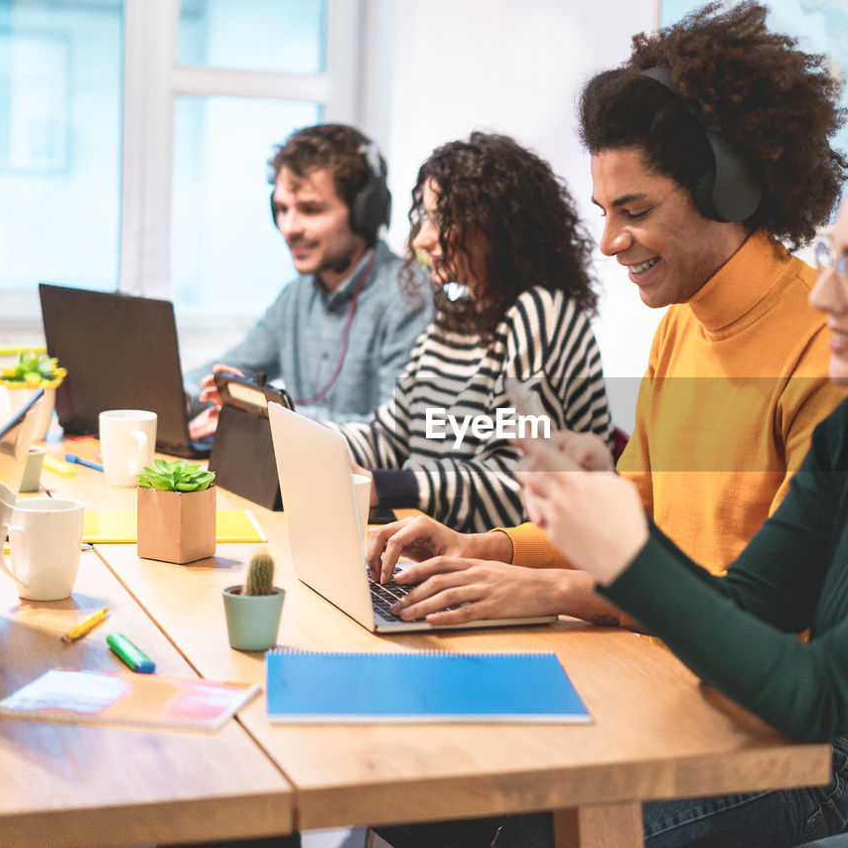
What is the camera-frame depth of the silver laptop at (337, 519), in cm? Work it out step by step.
Edges: (269, 403), (531, 624)
Actual span across the line of sight ≈ 36.9 cm
Apparent span = √((531 − 269)² + (624 − 403)²) = 343 px
Focal length ≈ 1190 px
Distance = focal length × actual span ÷ apparent span = 1190 × 36.9 ÷ 343 = 128.0 cm
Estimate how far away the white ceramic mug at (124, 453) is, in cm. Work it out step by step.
Edges: (127, 409), (127, 487)
Actual span across the line of sight ≈ 12.4 cm
Apparent span = 487 − 409 = 78 px
Distance = focal length × actual span ÷ apparent span = 1190 × 12.4 ÷ 78 = 189.2 cm
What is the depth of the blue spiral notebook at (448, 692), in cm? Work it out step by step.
Edges: (265, 686), (574, 686)
Actual span across the line of sight ≈ 27.2 cm
Apparent span = 574 − 265 = 309 px
Distance = focal length × actual span ÷ apparent span = 1190 × 27.2 ÷ 309 = 104.8 cm
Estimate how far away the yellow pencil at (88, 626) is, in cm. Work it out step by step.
Edges: (63, 641), (109, 610)
Actual span across the line of sight ≈ 5.6 cm
Apparent span = √((109 − 63)² + (641 − 610)²) = 55 px
Distance = focal length × actual span ÷ apparent span = 1190 × 5.6 ÷ 55 = 121.2 cm
